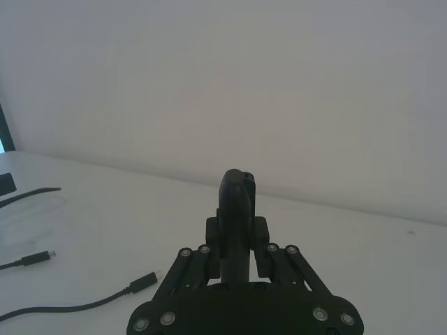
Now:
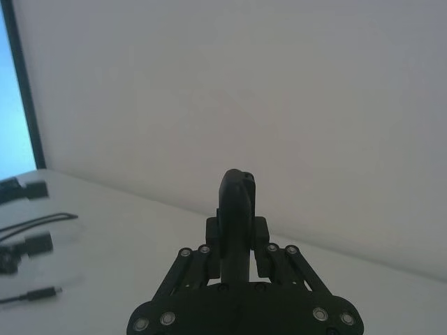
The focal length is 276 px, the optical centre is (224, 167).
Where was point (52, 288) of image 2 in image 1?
[46, 253]
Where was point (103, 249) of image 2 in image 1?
[88, 217]
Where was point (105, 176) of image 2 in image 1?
[80, 153]
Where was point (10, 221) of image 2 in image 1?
out of view
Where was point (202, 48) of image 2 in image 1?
[170, 16]
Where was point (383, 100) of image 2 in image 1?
[341, 60]
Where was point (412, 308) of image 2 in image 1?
[369, 240]
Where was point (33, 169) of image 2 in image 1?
[2, 151]
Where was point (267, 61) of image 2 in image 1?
[234, 27]
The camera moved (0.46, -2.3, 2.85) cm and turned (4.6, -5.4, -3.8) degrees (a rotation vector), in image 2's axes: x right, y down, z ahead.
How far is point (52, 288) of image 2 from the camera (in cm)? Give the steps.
In image 1: (46, 253)
Lens distortion: small
Without the rotation = (46, 253) rotated by (-4.6, 5.4, 3.8) degrees = (71, 261)
Shift in y = 261 − 288 = -27 px
Pixels from centre = 261 − 167 = 94 px
Depth = (focal length × move down − pixels from centre × move ahead) / shift = (276 × (-2.3) − 94 × 2.85) / (-27) = (-634.8 − 267.9) / (-27) = -902.7 / (-27) = 33.4 cm
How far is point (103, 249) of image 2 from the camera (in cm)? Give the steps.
In image 1: (88, 217)
Lens distortion: small
Without the rotation = (88, 217) rotated by (-4.6, 5.4, 3.8) degrees = (113, 230)
Shift in y = 230 − 249 = -19 px
Pixels from centre = 230 − 167 = 63 px
Depth = (focal length × move down − pixels from centre × move ahead) / shift = (276 × (-2.3) − 63 × 2.85) / (-19) = (-634.8 − 179.55) / (-19) = -814.35 / (-19) = 42.9 cm
